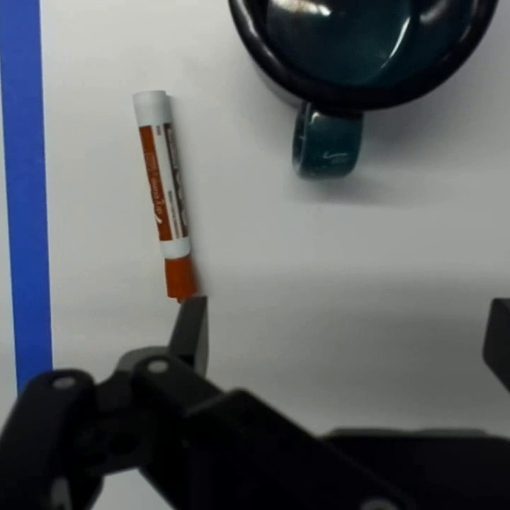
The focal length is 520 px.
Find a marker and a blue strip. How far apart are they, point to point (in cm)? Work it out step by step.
Marker: pixel (150, 101), depth ≈ 28.6 cm
Blue strip: pixel (27, 344), depth ≈ 32.9 cm
Offset across the image ≈ 16.5 cm
Depth offset = 32.9 − 28.6 = 4.3 cm
Distance = √(offset across the image² + depth offset²) = √(16.5² + 4.3²) = 17.1 cm
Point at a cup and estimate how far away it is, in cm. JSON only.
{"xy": [352, 55], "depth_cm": 20.4}
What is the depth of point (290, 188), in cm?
30.4
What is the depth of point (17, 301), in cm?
32.3
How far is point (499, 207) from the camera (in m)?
0.304
